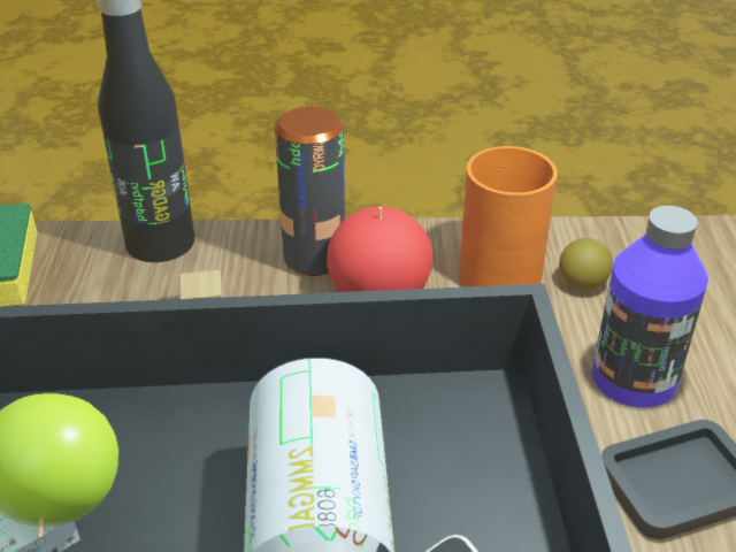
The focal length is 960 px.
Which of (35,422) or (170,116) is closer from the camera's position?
(35,422)

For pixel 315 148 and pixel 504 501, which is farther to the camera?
pixel 315 148

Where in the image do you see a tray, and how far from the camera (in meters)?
(675,477), 0.630 meters

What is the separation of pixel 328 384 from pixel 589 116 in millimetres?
1873

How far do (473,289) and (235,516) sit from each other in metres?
0.221

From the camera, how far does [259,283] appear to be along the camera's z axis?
791 mm

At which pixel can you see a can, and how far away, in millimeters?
[309, 185], 737 millimeters

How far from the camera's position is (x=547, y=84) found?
243.9 cm

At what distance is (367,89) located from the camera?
2.421 m

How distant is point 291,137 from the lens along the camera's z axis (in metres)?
0.717

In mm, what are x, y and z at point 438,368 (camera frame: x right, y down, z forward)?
(52, 68, 703)

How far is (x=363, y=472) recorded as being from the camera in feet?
1.772

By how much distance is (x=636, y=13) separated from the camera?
277.7cm

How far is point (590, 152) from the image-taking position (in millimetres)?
2186

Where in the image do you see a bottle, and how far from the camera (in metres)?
(143, 140), 0.739 metres

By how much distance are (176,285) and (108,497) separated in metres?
0.218

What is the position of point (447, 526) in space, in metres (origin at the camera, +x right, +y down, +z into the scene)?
(0.050, 0.157, 0.601)

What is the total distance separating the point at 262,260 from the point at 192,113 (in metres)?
1.594

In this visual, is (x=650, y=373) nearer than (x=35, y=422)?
No

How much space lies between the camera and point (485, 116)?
2312 mm
